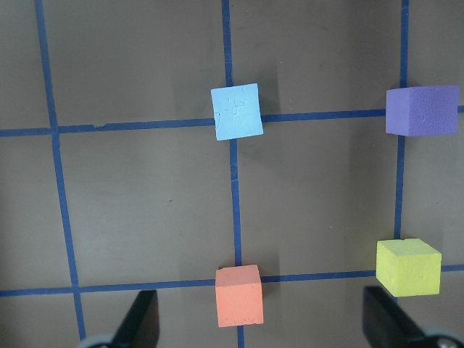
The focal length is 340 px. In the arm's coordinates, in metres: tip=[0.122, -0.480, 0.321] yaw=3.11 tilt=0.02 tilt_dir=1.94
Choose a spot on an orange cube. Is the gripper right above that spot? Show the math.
Orange cube: pixel (239, 291)
Spot straight below the gripper: (240, 188)
Error right in the image ≈ -0.005 m
Error up in the image ≈ -0.130 m
Image right, in the arm's axes = (cos(yaw), sin(yaw)) = (cos(3.11), sin(3.11)) = (-1.000, 0.032)
Image up, in the arm's axes = (-sin(yaw), cos(yaw)) = (-0.032, -1.000)
Move = error right * image right + error up * image up = -0.005 * (-1.000, 0.032) + (-0.130) * (-0.032, -1.000) = (0.009, 0.130) m
Goal = tip + move = (0.122, -0.480) + (0.009, 0.130) = (0.131, -0.350) m
Distance to move = sqrt(0.009^2 + 0.130^2) = 0.130 m
Lined up (within 0.02 m)? 0.130 >= 0.02, so no
